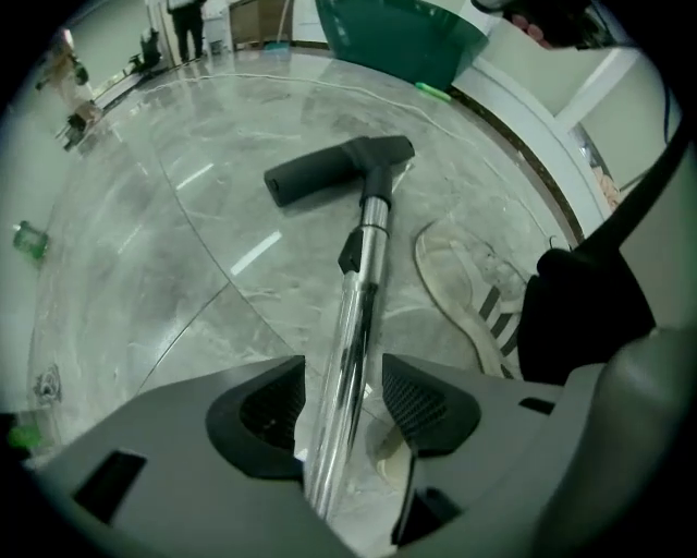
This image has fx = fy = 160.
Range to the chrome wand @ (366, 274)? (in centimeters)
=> 16.5
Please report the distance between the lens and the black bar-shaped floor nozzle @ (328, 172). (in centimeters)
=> 18.7
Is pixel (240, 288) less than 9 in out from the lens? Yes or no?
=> yes
